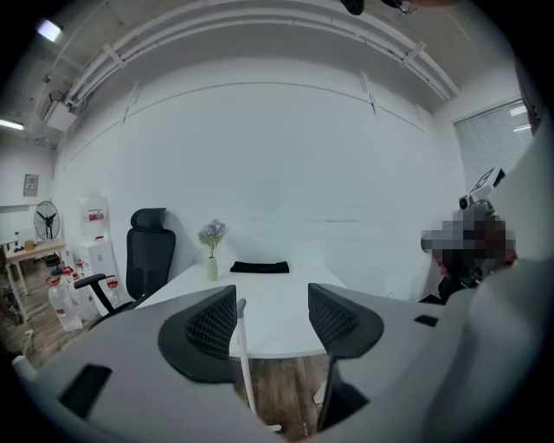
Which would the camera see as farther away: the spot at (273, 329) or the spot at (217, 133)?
the spot at (217, 133)
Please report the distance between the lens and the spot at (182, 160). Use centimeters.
about 76.8 cm
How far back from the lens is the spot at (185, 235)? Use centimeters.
about 81.4 cm
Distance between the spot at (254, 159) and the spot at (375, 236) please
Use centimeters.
about 105.8 cm
